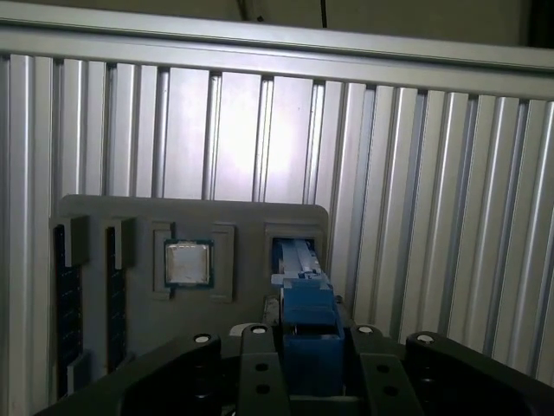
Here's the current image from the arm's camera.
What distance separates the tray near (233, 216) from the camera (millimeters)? 258 millimeters
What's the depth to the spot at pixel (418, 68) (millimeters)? 258 millimeters
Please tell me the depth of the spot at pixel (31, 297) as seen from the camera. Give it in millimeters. 272 millimeters
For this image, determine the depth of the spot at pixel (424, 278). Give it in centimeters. 28 centimeters
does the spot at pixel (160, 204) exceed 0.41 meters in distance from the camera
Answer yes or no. No
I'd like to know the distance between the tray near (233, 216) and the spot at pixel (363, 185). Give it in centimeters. 10 centimeters
